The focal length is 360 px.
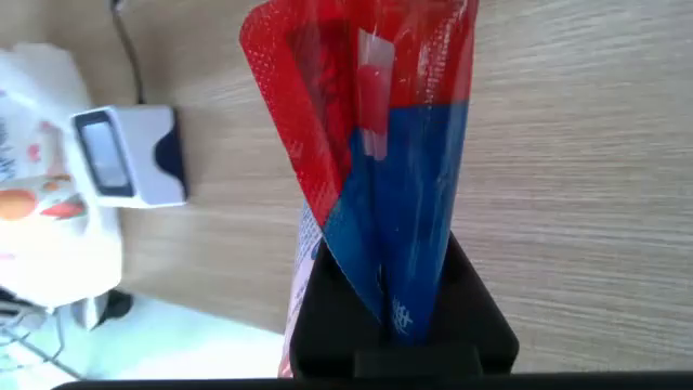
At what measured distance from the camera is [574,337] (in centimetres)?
20.3

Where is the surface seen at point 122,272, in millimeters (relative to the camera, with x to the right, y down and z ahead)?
(-302, 106, 475)

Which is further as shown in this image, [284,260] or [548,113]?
[284,260]

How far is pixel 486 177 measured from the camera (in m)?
0.216

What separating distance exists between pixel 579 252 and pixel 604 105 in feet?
0.263

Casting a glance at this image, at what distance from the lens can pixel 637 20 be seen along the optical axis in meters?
0.169

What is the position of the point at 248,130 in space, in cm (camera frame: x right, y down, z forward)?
(-8.8, -5.8, 31.8)

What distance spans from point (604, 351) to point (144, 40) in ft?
1.588

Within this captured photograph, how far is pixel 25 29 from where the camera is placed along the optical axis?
0.539 metres

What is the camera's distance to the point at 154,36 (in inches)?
14.69

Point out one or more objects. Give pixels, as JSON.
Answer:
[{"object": "snack packet", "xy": [378, 141]}]

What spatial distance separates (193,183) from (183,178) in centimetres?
1.7

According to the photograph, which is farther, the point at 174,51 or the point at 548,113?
the point at 174,51

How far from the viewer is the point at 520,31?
19.7 centimetres

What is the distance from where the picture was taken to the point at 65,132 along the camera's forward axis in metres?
0.427

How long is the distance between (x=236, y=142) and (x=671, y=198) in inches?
12.15

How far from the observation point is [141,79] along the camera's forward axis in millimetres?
395

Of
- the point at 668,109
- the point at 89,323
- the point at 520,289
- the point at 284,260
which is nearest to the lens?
the point at 668,109
